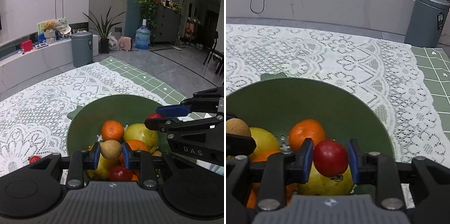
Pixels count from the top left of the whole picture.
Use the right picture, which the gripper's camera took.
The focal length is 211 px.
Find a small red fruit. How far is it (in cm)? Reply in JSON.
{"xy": [330, 158], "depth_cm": 14.0}
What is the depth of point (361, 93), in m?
0.368
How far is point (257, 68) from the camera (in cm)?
39.8
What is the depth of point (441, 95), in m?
0.385
